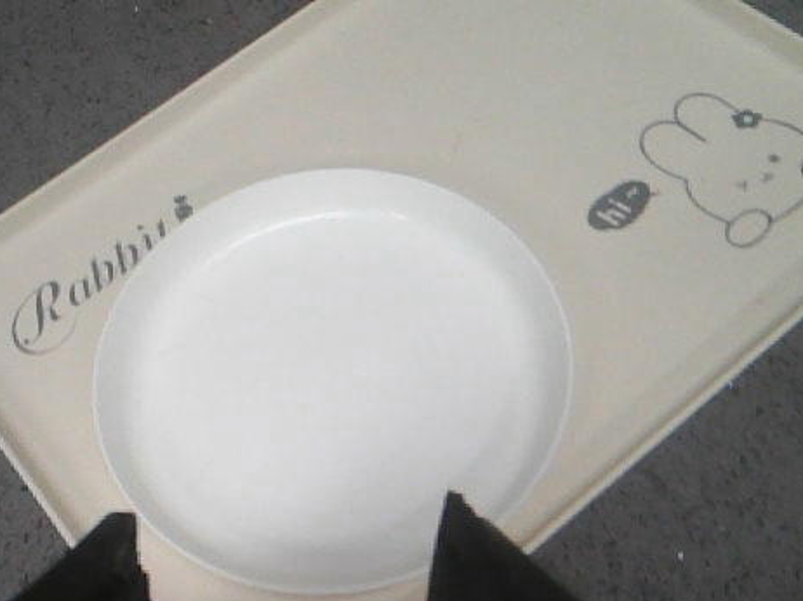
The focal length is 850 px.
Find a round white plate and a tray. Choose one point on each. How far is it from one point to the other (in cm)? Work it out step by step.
Round white plate: pixel (338, 351), depth: about 34.3 cm
Tray: pixel (558, 112), depth: about 38.3 cm
Offset in the image plane: about 14.8 cm
Depth offset = 38.3 - 34.3 = 4.0 cm
Total distance = sqrt(offset in the image plane^2 + depth offset^2) = sqrt(14.8^2 + 4.0^2) = 15.3 cm
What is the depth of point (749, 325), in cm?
32.7
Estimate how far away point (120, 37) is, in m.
0.45
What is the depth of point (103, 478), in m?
0.34
